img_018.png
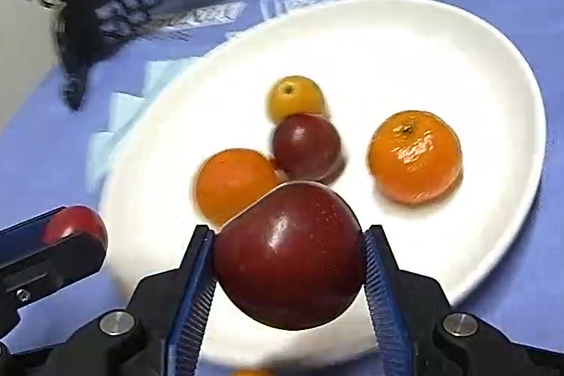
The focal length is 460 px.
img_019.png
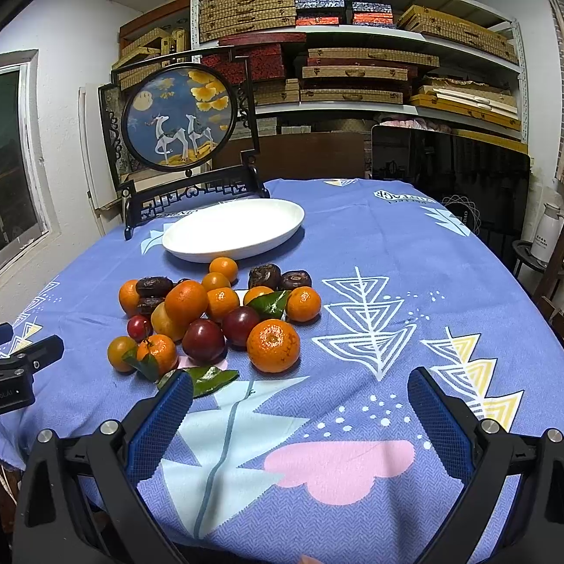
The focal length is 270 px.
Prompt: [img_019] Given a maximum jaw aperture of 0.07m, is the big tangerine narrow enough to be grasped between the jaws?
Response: Yes

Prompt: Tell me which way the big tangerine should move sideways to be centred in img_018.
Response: Left

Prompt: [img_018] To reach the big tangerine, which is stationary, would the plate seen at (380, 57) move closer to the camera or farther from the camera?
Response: Closer

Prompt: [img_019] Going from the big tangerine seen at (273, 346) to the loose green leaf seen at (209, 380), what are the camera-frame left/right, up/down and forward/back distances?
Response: Left by 0.058m, down by 0.034m, forward by 0.006m

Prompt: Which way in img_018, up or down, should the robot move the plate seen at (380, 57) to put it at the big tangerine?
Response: Down

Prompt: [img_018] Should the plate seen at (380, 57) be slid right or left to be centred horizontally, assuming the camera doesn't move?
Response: Left

